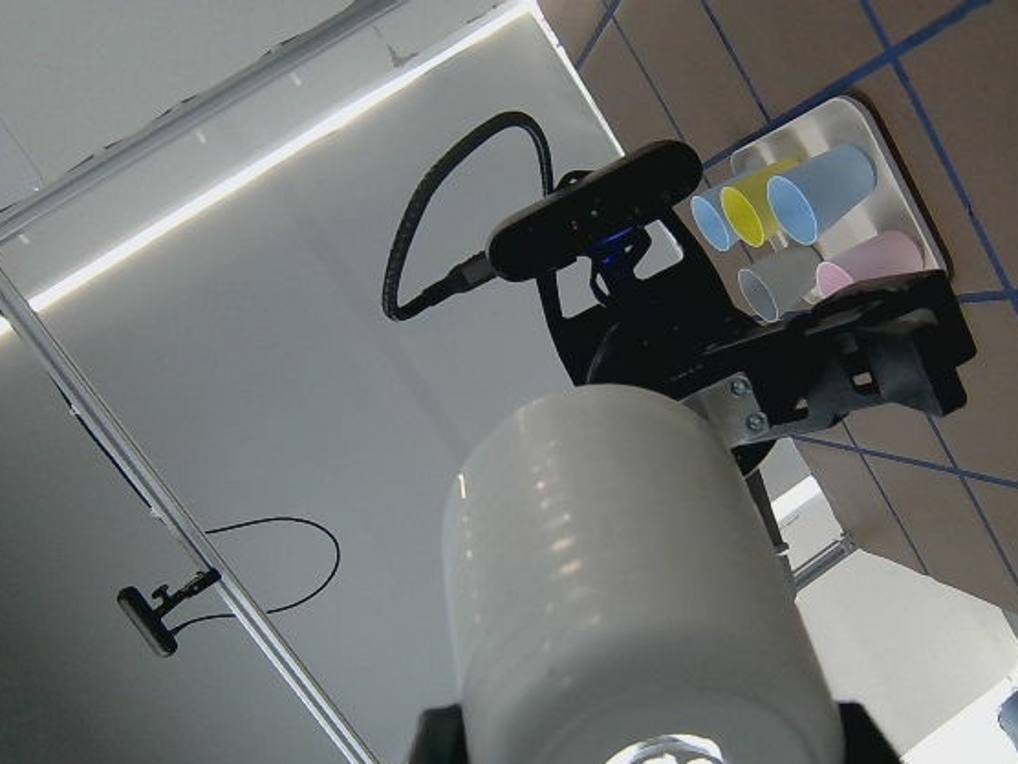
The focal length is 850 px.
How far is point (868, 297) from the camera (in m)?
0.260
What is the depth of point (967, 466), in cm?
102.0
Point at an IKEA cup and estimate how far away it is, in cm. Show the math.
Pixel: (810, 196)
Opposite edges: (800, 164), (844, 214)
Size in pixels = sqrt((844 - 800)^2 + (214 - 164)^2) = 67 px
Real size: about 6.4 cm
Depth = focal length * real size / size in pixels = 850 * 6.4 / 67 = 81.2 cm
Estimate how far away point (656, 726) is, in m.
0.117
